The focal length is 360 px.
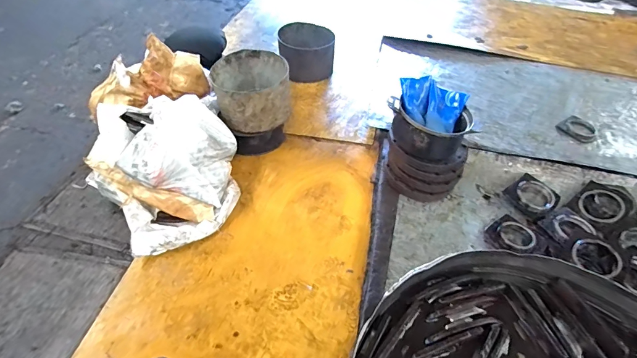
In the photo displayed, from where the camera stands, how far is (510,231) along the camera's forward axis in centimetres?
118.6

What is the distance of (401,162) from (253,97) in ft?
1.77

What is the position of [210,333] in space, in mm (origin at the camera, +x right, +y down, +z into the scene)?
(-277, 396, 921)

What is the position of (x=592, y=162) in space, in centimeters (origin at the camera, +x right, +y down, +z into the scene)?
(109.7, -6.6, 144.1)

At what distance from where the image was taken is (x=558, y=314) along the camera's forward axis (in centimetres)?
60.2

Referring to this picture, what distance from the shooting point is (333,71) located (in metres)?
1.87

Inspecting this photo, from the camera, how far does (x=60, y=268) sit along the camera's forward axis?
3.379 ft

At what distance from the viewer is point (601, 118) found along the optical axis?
1.65 meters

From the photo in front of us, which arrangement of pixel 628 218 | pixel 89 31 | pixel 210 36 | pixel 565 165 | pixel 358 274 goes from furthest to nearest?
pixel 89 31
pixel 210 36
pixel 565 165
pixel 628 218
pixel 358 274

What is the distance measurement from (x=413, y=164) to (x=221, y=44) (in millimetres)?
1040

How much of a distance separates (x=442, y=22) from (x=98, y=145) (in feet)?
6.96

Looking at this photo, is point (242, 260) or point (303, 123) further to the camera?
point (303, 123)

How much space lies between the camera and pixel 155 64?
124.5cm

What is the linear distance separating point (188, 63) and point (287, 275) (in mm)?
838

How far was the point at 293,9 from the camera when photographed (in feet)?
7.85

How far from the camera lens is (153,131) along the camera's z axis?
1.14 metres

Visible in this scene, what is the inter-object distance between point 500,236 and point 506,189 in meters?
0.23

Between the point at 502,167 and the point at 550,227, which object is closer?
the point at 550,227

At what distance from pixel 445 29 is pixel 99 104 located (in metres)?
1.99

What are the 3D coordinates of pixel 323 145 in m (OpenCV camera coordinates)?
(0.019, -0.135, 1.467)

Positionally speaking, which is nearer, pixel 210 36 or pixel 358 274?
pixel 358 274

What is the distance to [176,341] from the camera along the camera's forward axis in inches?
35.77

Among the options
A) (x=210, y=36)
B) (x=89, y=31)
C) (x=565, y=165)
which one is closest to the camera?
(x=565, y=165)
